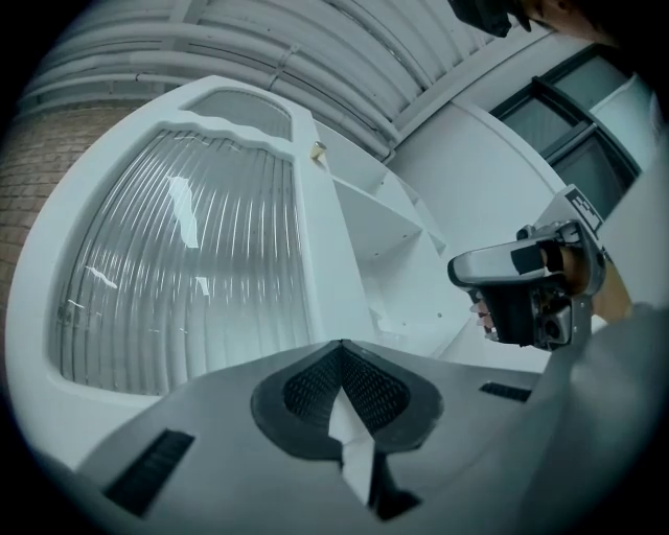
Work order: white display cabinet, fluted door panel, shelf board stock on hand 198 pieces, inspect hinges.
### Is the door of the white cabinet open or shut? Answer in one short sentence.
The cabinet door is open.

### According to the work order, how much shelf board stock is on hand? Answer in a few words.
198 pieces

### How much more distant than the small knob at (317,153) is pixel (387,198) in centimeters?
37.5 centimetres

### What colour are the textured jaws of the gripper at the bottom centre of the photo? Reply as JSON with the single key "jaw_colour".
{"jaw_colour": "black"}

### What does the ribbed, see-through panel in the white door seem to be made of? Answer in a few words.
Clear glass or plastic

